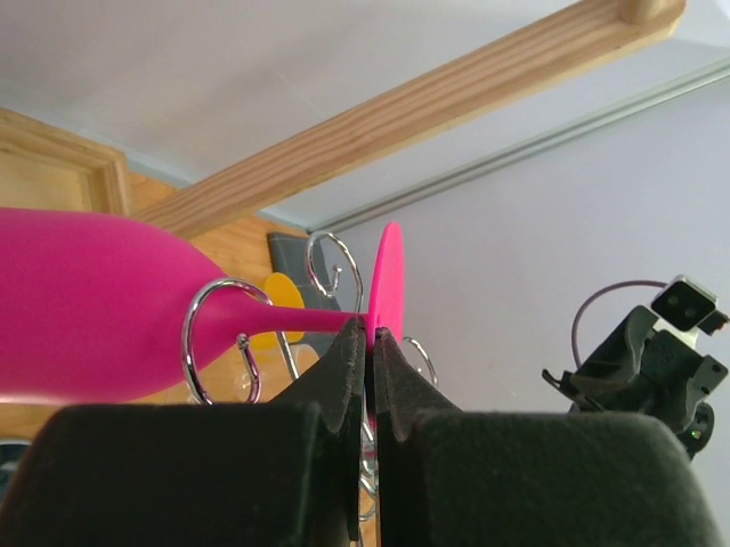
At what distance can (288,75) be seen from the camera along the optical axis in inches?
21.26

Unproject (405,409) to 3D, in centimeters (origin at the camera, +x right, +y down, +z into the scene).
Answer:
(0.6, 2.4, 7.9)

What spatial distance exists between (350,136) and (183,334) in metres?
0.275

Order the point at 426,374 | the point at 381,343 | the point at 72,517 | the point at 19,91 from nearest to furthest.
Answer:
the point at 72,517
the point at 381,343
the point at 19,91
the point at 426,374

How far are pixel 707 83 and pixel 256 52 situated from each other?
81.1cm

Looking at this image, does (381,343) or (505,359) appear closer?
(381,343)

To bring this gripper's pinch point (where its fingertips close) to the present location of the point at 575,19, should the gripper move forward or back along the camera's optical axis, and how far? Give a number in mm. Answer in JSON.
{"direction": "forward", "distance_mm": 168}

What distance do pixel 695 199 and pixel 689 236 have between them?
0.222 ft

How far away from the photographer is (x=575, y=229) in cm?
87.0

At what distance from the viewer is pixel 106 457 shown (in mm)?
32

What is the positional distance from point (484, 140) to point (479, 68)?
542 millimetres

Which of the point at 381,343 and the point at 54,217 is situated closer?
the point at 381,343

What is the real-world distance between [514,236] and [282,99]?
55.0cm

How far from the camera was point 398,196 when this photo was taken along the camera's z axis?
3.270 feet

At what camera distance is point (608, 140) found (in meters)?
0.860

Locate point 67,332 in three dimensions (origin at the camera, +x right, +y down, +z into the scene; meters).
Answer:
(-0.093, 0.017, 0.135)

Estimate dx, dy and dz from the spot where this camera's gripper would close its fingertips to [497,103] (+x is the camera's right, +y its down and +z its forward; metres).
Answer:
(0.097, -0.152, 0.190)

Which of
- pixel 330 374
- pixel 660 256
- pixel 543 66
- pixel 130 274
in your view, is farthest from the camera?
pixel 660 256

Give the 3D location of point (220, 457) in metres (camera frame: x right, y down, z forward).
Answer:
(-0.011, 0.013, 0.032)

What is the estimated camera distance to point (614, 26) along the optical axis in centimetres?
30.7

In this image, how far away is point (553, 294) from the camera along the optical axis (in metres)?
0.875

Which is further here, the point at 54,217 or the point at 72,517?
the point at 54,217

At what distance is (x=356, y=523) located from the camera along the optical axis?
7.4cm

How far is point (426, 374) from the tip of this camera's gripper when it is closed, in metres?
0.840

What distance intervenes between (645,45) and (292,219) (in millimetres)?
768

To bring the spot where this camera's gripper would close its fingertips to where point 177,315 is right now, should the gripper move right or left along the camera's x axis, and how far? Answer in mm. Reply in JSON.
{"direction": "left", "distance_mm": 65}

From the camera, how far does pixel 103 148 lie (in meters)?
0.487
